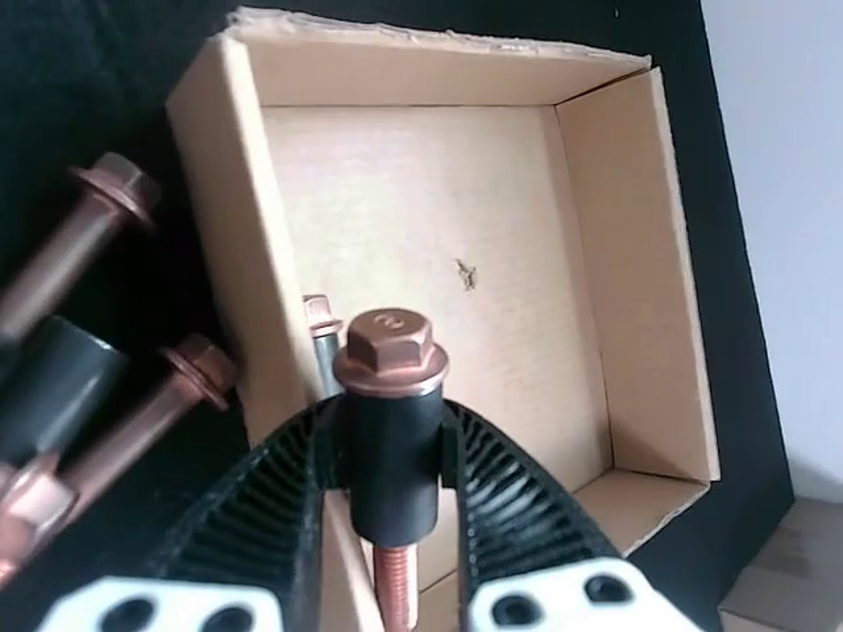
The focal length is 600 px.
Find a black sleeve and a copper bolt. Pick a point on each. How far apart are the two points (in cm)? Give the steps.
Black sleeve: at (391, 461), depth ≈ 11.5 cm
Copper bolt: at (383, 353), depth ≈ 10.9 cm
Offset in the image plane ≈ 2.1 cm
Depth offset = 11.5 - 10.9 = 0.6 cm
Straight-line distance = sqrt(offset in the image plane^2 + depth offset^2) = sqrt(2.1^2 + 0.6^2) = 2.2 cm
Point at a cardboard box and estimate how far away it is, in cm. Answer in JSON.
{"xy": [435, 184], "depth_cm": 22.7}
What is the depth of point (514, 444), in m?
0.109
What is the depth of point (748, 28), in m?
0.379
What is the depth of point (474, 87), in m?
0.218
